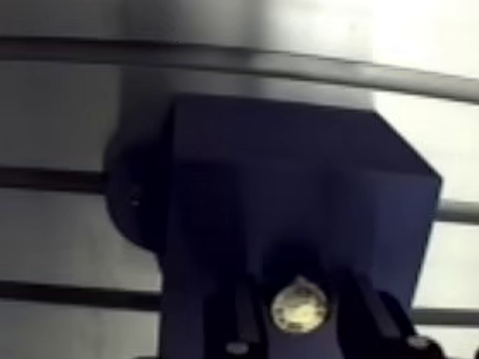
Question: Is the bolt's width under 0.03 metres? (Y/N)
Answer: Y

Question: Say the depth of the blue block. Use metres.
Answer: 0.172 metres

